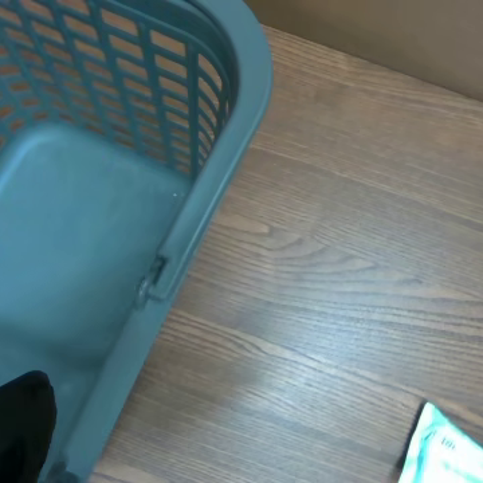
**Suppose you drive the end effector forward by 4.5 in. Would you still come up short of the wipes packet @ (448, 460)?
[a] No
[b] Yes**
[b] Yes

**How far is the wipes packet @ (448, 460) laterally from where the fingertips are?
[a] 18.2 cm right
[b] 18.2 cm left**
[a] 18.2 cm right

